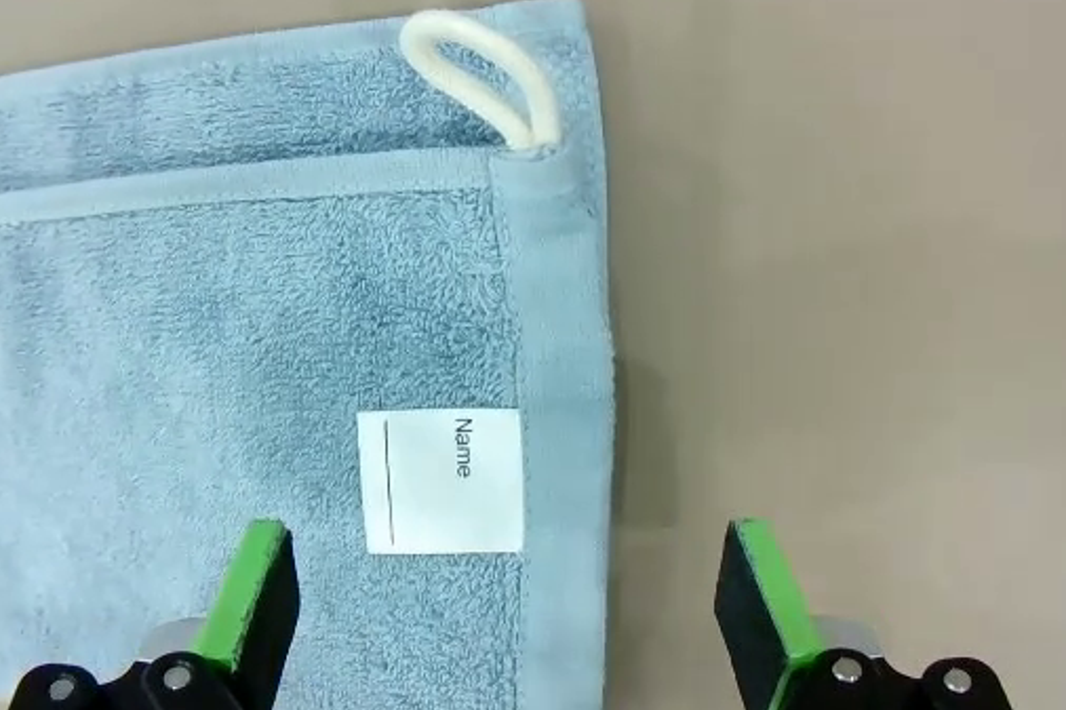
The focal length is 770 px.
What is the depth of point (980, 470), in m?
0.153
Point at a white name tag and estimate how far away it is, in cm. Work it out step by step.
Position in the image: (441, 481)
Opposite edges: (361, 481), (523, 481)
Span in the image = 523 − 361 = 162 px
Actual span ≈ 3.6 cm
Depth = focal length × actual span / span in the image = 770 × 3.6 / 162 = 17.1 cm
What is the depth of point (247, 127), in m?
0.155
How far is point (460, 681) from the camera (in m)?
0.174
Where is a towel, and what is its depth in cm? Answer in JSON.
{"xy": [194, 369], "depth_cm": 16.7}
